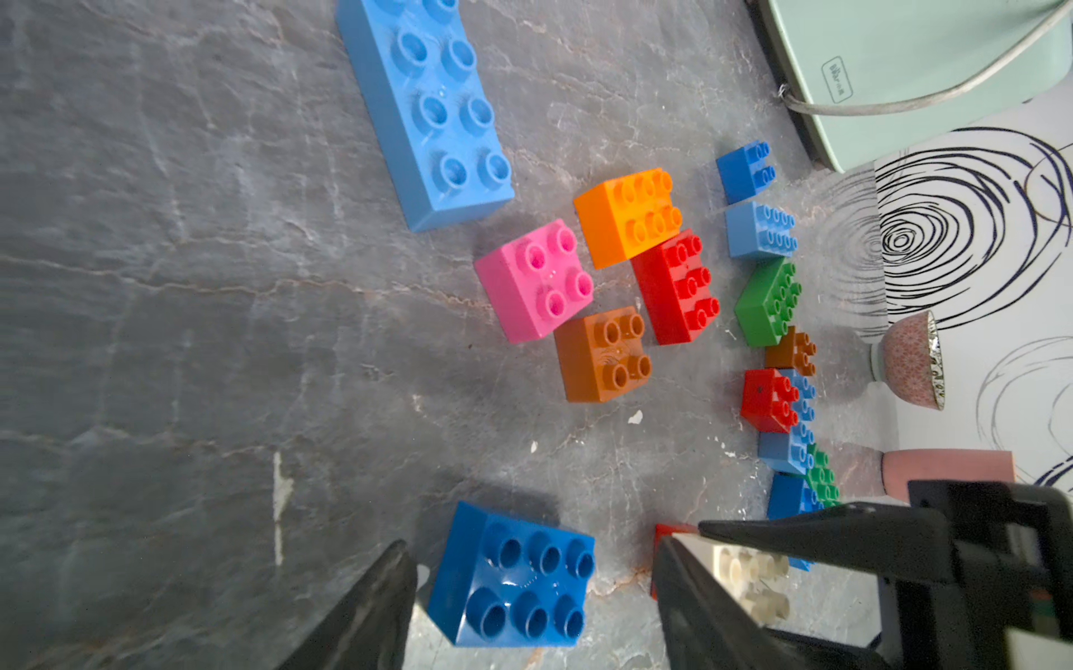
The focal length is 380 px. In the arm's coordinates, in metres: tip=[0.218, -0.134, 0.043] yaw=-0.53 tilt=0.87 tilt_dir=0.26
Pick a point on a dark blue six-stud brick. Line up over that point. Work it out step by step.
Dark blue six-stud brick: at (514, 575)
Spot straight below the gripper: (495, 531)
Gap right in the picture ≈ 0.006 m
Gap up in the picture ≈ -0.013 m
Picture right, in the arm's axes = (cos(yaw), sin(yaw)) = (cos(-0.53), sin(-0.53)) = (0.863, -0.506)
Picture up, in the arm's axes = (-sin(yaw), cos(yaw)) = (0.506, 0.863)
Move = gap right × picture right + gap up × picture up = 0.006 × (0.863, -0.506) + (-0.013) × (0.506, 0.863) = (-0.001, -0.014) m
Goal = tip + move = (0.218, -0.134) + (-0.001, -0.014) = (0.217, -0.148) m
Distance to move = √((-0.001)² + (-0.014)²) = 0.014 m
Lined up to begin with (within 0.02 m)? 0.014 < 0.02, so yes
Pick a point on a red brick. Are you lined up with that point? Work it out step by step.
Red brick: at (677, 287)
Spot straight below the gripper: (495, 531)
Gap right in the picture ≈ 0.106 m
Gap up in the picture ≈ 0.083 m
Picture right, in the arm's axes = (cos(yaw), sin(yaw)) = (cos(-0.53), sin(-0.53)) = (0.863, -0.506)
Picture up, in the arm's axes = (-sin(yaw), cos(yaw)) = (0.506, 0.863)
Move = gap right × picture right + gap up × picture up = 0.106 × (0.863, -0.506) + 0.083 × (0.506, 0.863) = (0.133, 0.018) m
Goal = tip + move = (0.218, -0.134) + (0.133, 0.018) = (0.351, -0.116) m
Distance to move = √(0.133² + 0.018²) = 0.134 m
Lined up (within 0.02 m)? 0.134 ≥ 0.02, so no
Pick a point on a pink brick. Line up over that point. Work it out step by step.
Pink brick: at (531, 279)
Spot straight below the gripper: (495, 531)
Gap right in the picture ≈ 0.015 m
Gap up in the picture ≈ 0.071 m
Picture right, in the arm's axes = (cos(yaw), sin(yaw)) = (cos(-0.53), sin(-0.53)) = (0.863, -0.506)
Picture up, in the arm's axes = (-sin(yaw), cos(yaw)) = (0.506, 0.863)
Move = gap right × picture right + gap up × picture up = 0.015 × (0.863, -0.506) + 0.071 × (0.506, 0.863) = (0.049, 0.054) m
Goal = tip + move = (0.218, -0.134) + (0.049, 0.054) = (0.267, -0.080) m
Distance to move = √(0.049² + 0.054²) = 0.073 m
Lined up to begin with (within 0.02 m)? 0.073 ≥ 0.02, so no
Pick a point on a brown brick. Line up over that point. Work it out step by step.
Brown brick: at (600, 353)
Spot straight below the gripper: (495, 531)
Gap right in the picture ≈ 0.049 m
Gap up in the picture ≈ 0.049 m
Picture right, in the arm's axes = (cos(yaw), sin(yaw)) = (cos(-0.53), sin(-0.53)) = (0.863, -0.506)
Picture up, in the arm's axes = (-sin(yaw), cos(yaw)) = (0.506, 0.863)
Move = gap right × picture right + gap up × picture up = 0.049 × (0.863, -0.506) + 0.049 × (0.506, 0.863) = (0.067, 0.017) m
Goal = tip + move = (0.218, -0.134) + (0.067, 0.017) = (0.285, -0.117) m
Distance to move = √(0.067² + 0.017²) = 0.069 m
Lined up to begin with (within 0.02 m)? 0.069 ≥ 0.02, so no
